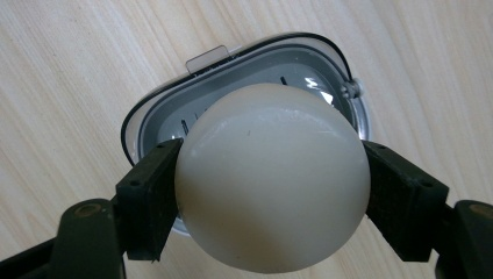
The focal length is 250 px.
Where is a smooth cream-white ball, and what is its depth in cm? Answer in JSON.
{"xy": [271, 174], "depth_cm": 7.5}
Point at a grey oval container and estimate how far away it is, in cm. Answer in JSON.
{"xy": [157, 116], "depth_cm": 17.3}
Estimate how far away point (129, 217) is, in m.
0.067
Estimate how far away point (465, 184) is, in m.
0.193
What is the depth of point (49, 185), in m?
0.191
